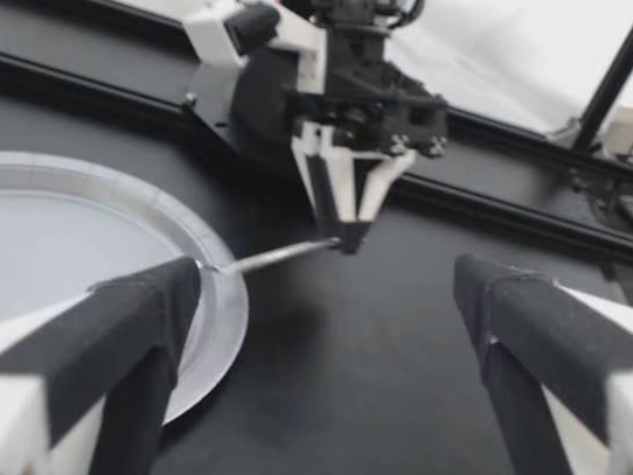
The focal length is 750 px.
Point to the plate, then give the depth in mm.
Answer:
(215,299), 489 mm

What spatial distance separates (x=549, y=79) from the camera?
88.2 cm

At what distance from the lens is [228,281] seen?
1.645ft

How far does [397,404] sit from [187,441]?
5.35 inches

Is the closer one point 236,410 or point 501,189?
point 236,410

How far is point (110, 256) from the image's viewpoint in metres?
0.499

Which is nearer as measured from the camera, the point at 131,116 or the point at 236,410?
the point at 236,410

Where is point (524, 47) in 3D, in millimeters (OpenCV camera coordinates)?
(250, -229, 883)

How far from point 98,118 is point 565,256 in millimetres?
420

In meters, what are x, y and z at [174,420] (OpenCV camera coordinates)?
(-0.078, 0.101, 0.415)

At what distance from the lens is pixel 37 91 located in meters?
0.629

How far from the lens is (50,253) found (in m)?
0.486

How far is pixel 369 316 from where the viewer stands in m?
0.525

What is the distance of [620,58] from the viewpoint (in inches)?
29.54

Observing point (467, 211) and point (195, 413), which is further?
point (467, 211)

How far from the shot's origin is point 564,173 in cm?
78.3

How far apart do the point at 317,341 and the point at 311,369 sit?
26 millimetres

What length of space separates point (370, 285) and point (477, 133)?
31.1 cm

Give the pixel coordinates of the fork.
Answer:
[279,257]
